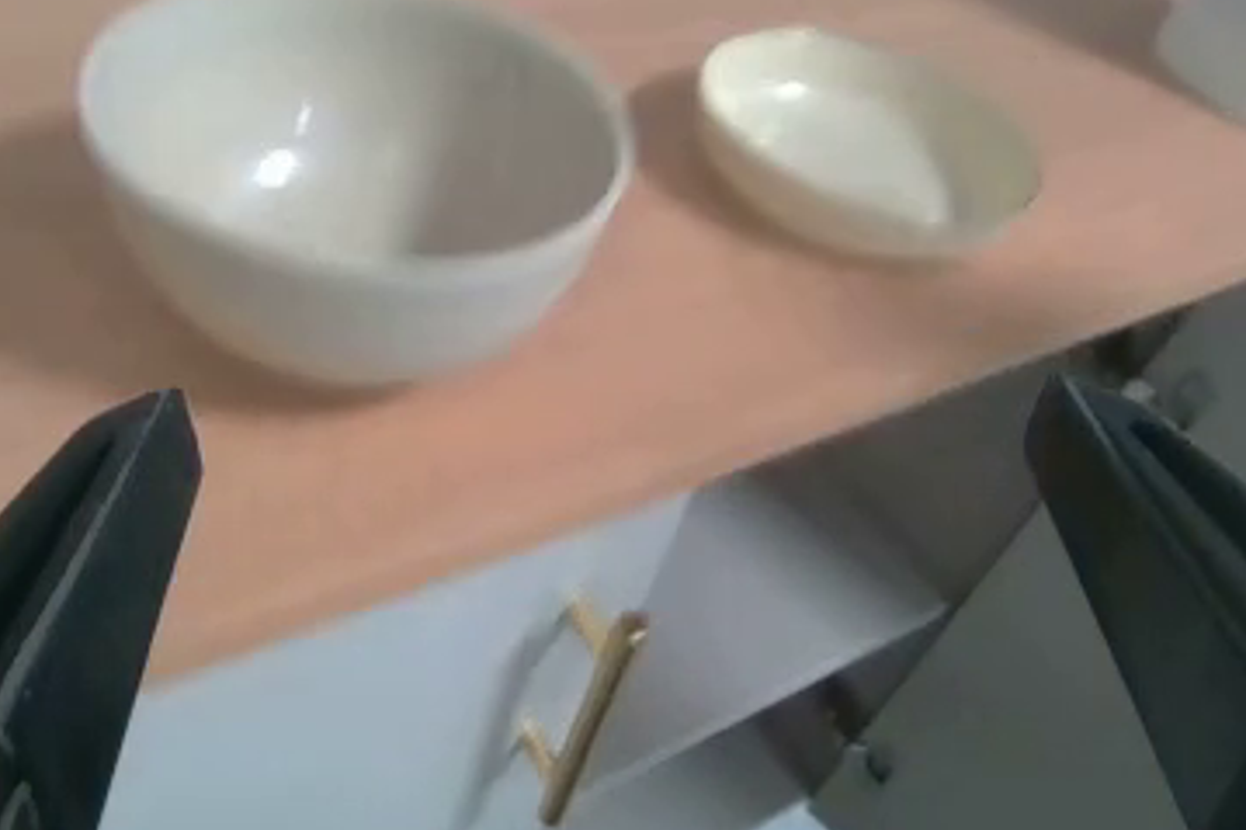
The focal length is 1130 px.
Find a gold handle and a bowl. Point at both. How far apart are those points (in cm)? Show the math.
Gold handle: at (612, 637), depth: about 40.5 cm
Bowl: at (355, 144), depth: about 36.3 cm
Difference in the image plane: about 18.6 cm
Depth difference = 40.5 - 36.3 = 4.2 cm
Distance = sqrt(difference in the image plane^2 + depth difference^2) = sqrt(18.6^2 + 4.2^2) = 19.1 cm
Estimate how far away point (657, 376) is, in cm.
34.3
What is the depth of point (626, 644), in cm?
40.4
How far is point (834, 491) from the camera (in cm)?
88.2
